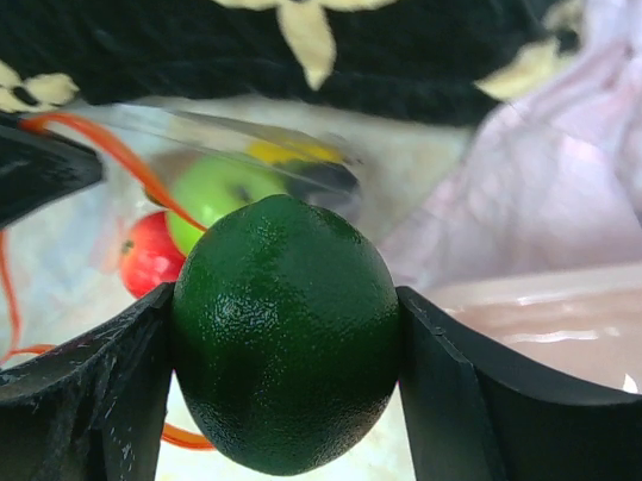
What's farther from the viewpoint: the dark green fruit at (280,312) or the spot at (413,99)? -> The spot at (413,99)
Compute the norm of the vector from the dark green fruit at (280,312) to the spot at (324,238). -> Around 2.4 centimetres
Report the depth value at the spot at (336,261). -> Around 11.8 centimetres
